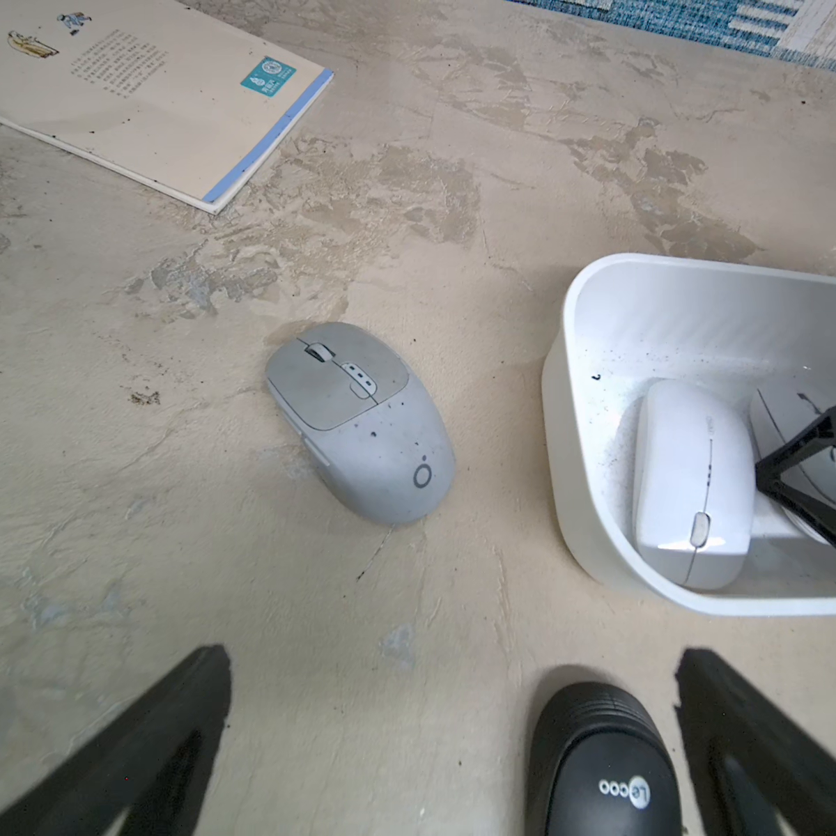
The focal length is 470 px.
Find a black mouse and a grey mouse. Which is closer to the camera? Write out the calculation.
Black mouse: pixel (602, 768), depth ≈ 17.7 cm
Grey mouse: pixel (362, 426), depth ≈ 20.5 cm
Comparison: 17.7 < 20.5
Closer: black mouse
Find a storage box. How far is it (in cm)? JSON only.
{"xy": [568, 325], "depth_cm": 21.4}
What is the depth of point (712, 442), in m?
0.239
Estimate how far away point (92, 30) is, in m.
0.314
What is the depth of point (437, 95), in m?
0.367
